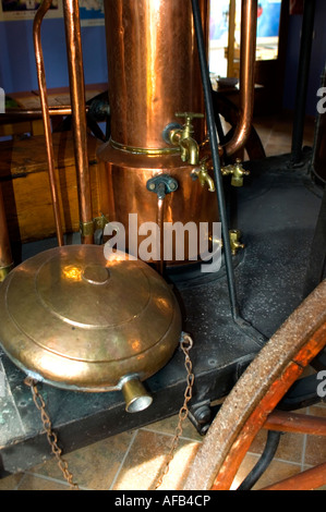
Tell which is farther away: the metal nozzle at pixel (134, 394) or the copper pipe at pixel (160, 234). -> Looks like the copper pipe.
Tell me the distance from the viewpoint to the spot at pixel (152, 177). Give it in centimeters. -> Approximately 207.6 centimeters.
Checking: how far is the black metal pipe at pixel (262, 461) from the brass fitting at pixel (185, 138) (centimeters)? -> 80.5 centimeters
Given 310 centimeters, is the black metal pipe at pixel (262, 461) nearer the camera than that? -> Yes.
